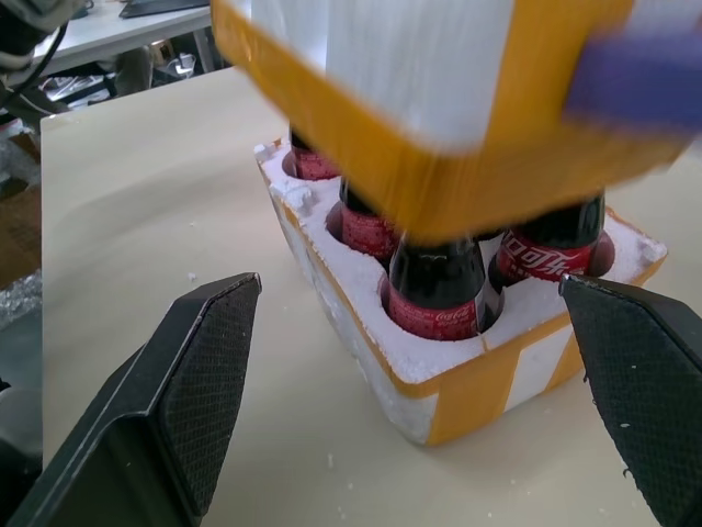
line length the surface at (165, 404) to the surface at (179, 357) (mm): 8
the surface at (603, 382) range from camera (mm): 86
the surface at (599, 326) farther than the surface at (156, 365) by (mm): 25
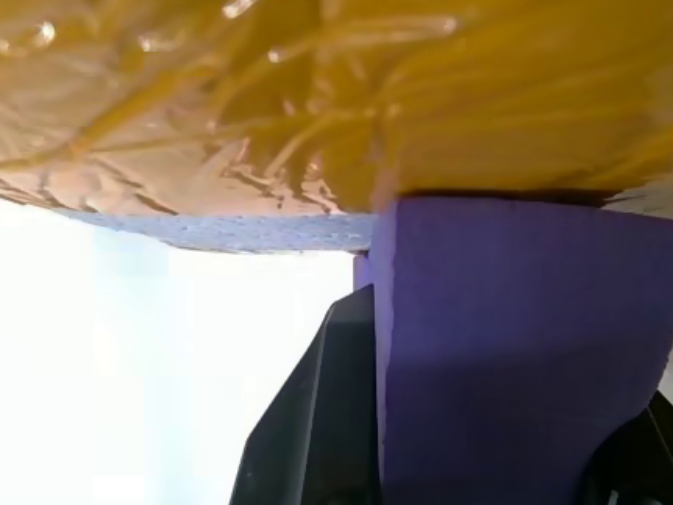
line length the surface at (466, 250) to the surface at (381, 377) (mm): 15
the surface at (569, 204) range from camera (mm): 60
